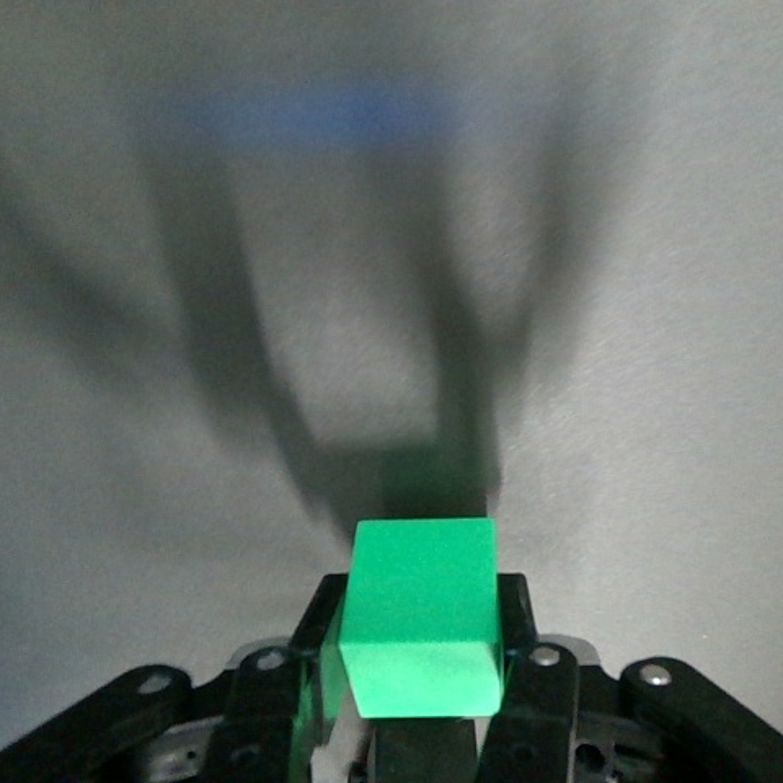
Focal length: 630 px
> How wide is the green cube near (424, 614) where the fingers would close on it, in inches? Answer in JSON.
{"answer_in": 1.4}
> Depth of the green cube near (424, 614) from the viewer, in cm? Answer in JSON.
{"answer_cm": 14.0}
